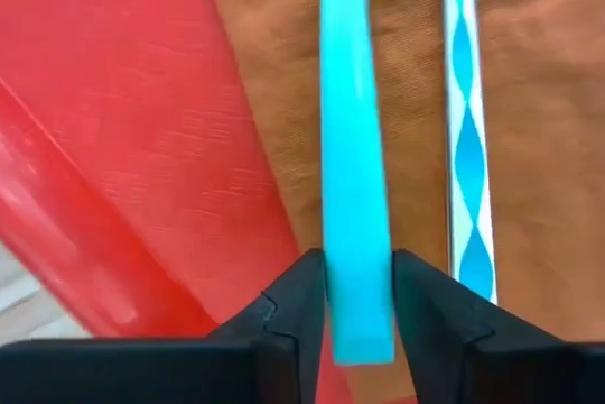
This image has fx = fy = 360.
Under 200 mm from my fingertips to the brown napkin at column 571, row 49?
Answer: yes
Estimate the distance between the camera and the teal utensil handle at column 355, row 217. [millimetres]
Answer: around 99 mm
From the wrist cam's point of view, where is the teal utensil handle at column 355, row 217 relative to the gripper's aim, horizontally and vertically? [millimetres]
Answer: left: 3 mm / up: 19 mm
